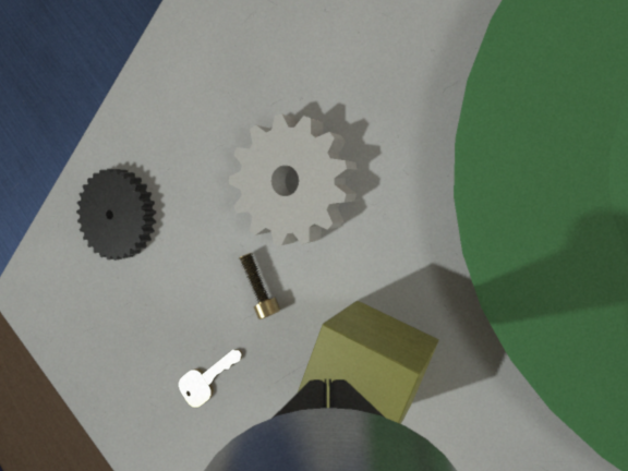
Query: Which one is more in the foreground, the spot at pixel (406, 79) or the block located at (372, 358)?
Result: the block located at (372, 358)
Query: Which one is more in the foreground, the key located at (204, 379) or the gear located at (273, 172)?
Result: the gear
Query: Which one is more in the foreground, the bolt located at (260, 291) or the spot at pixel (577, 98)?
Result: the spot at pixel (577, 98)
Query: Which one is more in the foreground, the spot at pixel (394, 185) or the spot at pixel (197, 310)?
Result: the spot at pixel (394, 185)
